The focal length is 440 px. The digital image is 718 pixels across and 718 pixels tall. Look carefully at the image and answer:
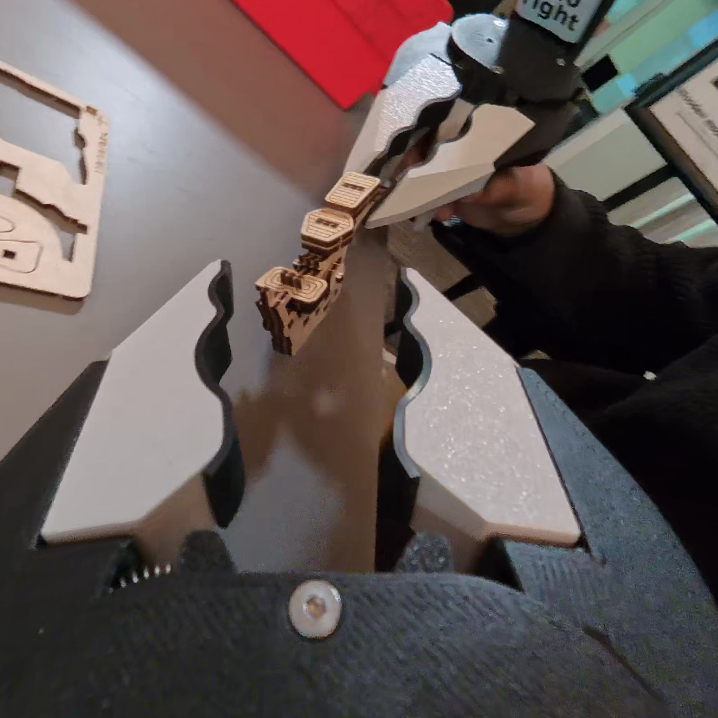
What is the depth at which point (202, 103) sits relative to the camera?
21.4 cm

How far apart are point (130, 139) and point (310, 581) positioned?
19.1 cm

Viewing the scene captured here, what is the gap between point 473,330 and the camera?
10.5 centimetres

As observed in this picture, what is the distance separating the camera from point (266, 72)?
27.6 cm

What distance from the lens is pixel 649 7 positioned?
2916mm

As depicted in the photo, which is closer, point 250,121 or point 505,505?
point 505,505

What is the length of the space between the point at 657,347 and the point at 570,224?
11.9 cm

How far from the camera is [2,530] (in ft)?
0.198

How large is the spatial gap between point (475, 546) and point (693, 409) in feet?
0.777

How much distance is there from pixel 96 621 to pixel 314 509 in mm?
126

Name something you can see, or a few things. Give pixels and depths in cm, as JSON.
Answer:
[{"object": "small layered wooden model", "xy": [303, 276], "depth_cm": 14.9}]

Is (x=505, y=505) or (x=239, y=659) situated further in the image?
(x=505, y=505)

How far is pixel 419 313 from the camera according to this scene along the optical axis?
0.360 feet

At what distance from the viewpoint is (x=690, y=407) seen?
250mm

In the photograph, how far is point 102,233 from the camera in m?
0.146

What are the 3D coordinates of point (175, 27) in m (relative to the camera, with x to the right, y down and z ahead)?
(-0.106, -0.189, 0.220)

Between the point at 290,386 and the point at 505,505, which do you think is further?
the point at 290,386

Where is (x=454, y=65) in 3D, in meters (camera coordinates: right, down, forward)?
(0.048, -0.152, 0.214)
